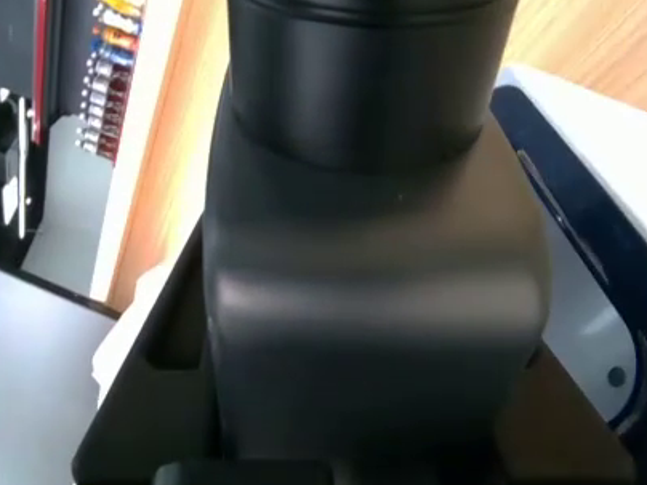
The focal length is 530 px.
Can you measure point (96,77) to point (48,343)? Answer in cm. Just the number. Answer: 145
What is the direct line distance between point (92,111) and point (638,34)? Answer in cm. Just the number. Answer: 203
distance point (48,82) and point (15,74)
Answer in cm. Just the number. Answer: 18
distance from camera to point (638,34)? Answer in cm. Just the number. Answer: 20
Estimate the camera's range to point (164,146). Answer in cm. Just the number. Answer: 41
